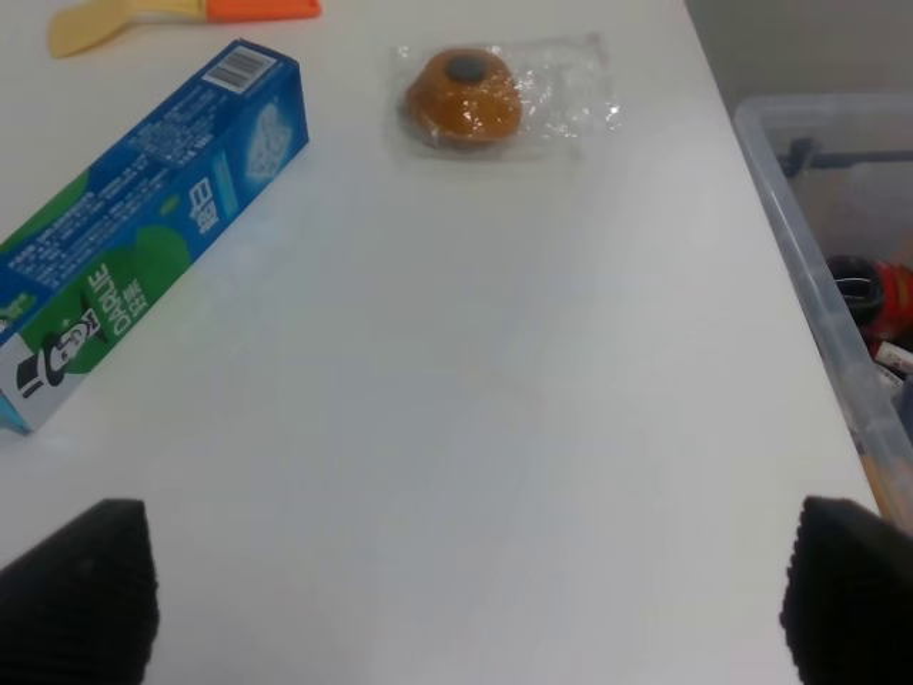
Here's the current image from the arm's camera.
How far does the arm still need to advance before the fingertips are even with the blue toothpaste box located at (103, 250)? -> 11.4 inches
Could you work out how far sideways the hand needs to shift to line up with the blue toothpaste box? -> left 6.1 inches
